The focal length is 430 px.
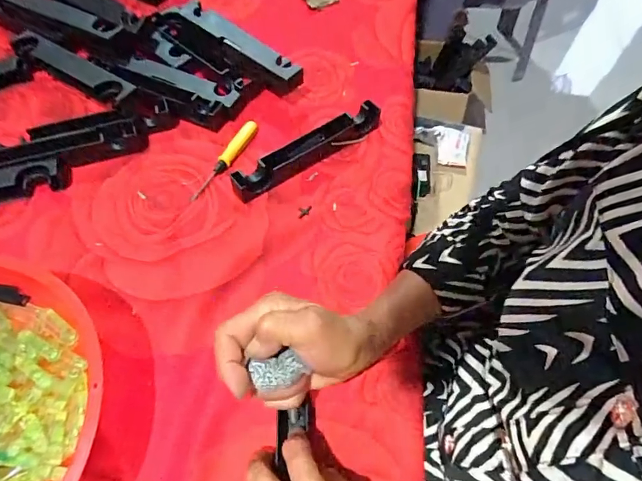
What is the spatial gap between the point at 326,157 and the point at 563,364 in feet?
1.141

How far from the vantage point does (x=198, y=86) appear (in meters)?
0.536

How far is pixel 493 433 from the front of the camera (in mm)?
288

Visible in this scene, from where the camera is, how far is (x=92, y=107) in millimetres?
528

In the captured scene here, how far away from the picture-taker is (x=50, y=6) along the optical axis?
571 millimetres

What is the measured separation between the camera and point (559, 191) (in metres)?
0.308

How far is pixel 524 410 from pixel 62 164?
1.634ft

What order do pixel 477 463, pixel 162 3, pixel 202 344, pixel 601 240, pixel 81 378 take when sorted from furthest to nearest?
1. pixel 162 3
2. pixel 202 344
3. pixel 81 378
4. pixel 477 463
5. pixel 601 240

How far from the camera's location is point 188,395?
34.8 centimetres

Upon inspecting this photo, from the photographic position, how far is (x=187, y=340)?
0.375m

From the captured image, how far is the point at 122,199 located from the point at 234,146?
0.450ft

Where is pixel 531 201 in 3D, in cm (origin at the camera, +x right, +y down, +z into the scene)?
(16.4, -3.0, 33.3)

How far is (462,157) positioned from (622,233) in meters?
0.748

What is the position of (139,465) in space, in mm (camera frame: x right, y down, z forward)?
(-140, 173, 330)

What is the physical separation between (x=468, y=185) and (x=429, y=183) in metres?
0.092

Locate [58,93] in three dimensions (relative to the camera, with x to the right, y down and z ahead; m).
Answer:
(-0.333, -0.186, 0.543)

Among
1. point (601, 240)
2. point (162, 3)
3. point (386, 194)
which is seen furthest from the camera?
point (162, 3)

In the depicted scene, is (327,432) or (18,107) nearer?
(327,432)

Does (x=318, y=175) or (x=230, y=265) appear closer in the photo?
(x=230, y=265)

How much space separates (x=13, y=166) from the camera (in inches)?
18.12

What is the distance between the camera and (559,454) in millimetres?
209

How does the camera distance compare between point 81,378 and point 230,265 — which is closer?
point 81,378

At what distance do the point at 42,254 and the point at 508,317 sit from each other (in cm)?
42.1
